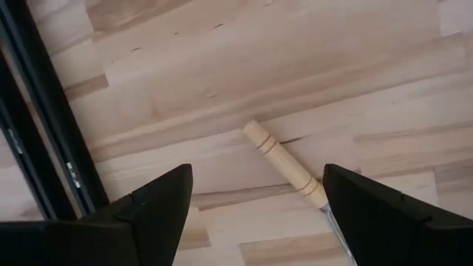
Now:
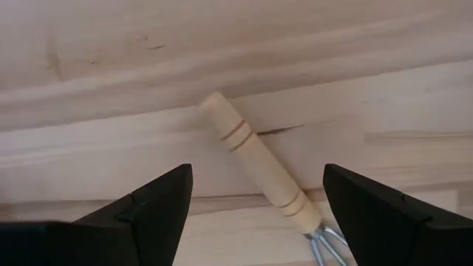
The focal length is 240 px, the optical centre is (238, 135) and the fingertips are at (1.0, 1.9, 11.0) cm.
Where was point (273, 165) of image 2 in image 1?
[292, 162]
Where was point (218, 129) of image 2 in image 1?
[254, 142]
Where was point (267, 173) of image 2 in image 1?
[288, 167]
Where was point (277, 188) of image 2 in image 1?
[296, 176]
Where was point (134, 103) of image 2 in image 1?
[201, 130]
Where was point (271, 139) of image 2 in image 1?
[290, 145]
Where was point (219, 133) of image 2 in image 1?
[255, 144]
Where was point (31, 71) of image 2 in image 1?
[142, 118]
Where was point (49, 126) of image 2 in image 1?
[152, 149]
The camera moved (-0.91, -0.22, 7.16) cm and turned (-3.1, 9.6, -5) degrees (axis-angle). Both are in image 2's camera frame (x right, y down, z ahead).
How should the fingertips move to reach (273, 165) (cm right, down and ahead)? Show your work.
In image 1: (292, 162)
Lens distortion: small
Corrected for the turn = (292, 162) rotated by (3.1, -9.6, 5) degrees = (249, 151)
Disparity in x = 249 - 273 = -24 px
Pixels from centre = 249 - 238 = 11 px
Depth = (focal length · move right - pixels from centre · move ahead) / disparity = (240 · (-0.91) - 11 · 7.16) / (-24) = (-218.4 - 78.76) / (-24) = -297.16 / (-24) = 12.4 cm
Right of the camera = (x - centre x) · depth / focal length = (273 - 238) · 12.4 / 240 = 1.8 cm
Down from the camera = (y - centre y) · depth / focal length = (165 - 135) · 12.4 / 240 = 1.6 cm
Offset = (right, down, depth) - fingertips = (1.8, 1.6, 12.4) - (1.0, 1.9, 11.0) = (0.8, -0.3, 1.4) cm
Would closing now pinch that exact spot? maybe
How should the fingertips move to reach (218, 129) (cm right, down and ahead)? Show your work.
In image 1: (254, 142)
Lens distortion: small
Corrected for the turn = (254, 142) rotated by (3.1, -9.6, 5) degrees = (214, 129)
Disparity in x = 214 - 218 = -4 px, too small to triangulate
Estimated depth ≈ 11.2 cm
Right of the camera = (x - centre x) · depth / focal length = (218 - 238) · 11.2 / 240 = -0.9 cm
Down from the camera = (y - centre y) · depth / focal length = (129 - 135) · 11.2 / 240 = -0.3 cm
Offset = (right, down, depth) - fingertips = (-0.9, -0.3, 11.2) - (1.0, 1.9, 11.0) = (-1.9, -2.2, 0.2) cm
Would closing now pinch that exact spot? no
